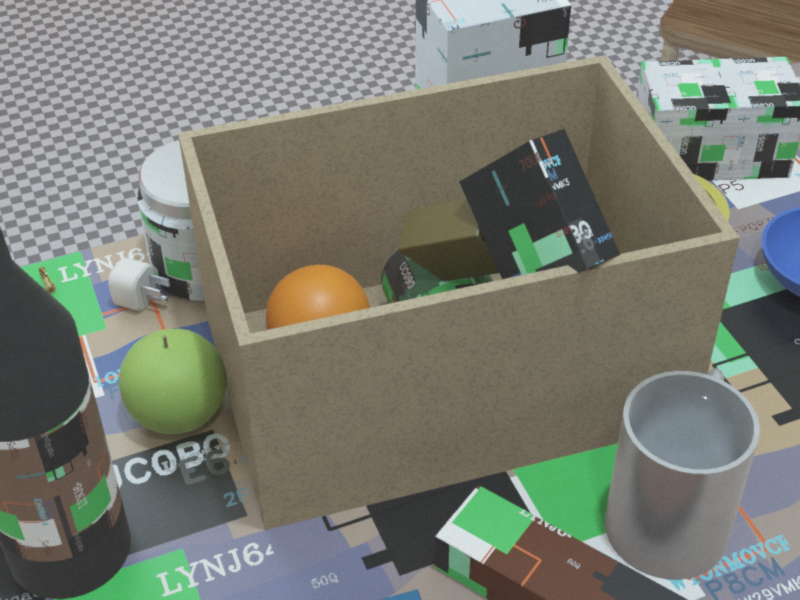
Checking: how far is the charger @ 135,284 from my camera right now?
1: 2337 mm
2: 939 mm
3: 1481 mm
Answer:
2
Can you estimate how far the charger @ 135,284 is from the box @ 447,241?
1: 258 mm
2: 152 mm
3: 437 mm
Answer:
1
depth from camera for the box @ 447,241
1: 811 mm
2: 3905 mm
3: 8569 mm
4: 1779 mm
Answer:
1
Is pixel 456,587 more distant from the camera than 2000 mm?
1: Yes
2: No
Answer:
2
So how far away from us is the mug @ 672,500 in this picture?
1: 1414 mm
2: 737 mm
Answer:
2
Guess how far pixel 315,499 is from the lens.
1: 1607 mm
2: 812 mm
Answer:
2
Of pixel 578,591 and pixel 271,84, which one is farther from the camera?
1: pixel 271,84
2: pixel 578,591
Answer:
1
